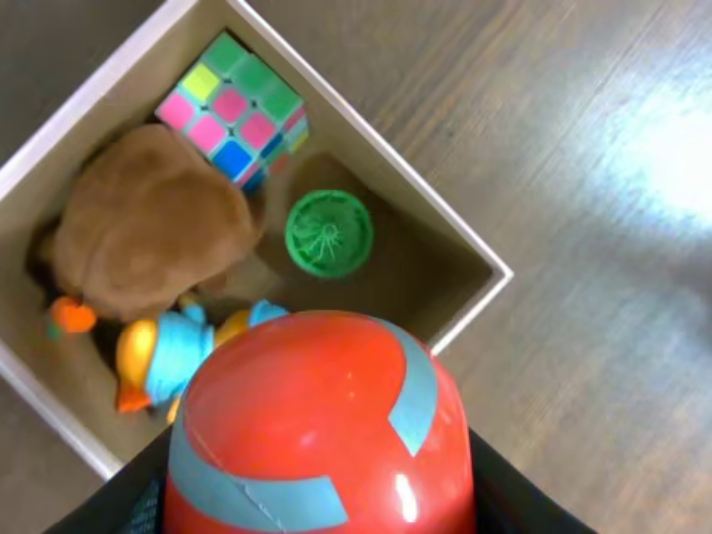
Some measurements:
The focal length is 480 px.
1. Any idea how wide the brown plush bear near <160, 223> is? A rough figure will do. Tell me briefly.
About 8cm.
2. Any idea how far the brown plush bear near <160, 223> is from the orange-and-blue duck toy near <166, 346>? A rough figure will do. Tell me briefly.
Approximately 7cm.
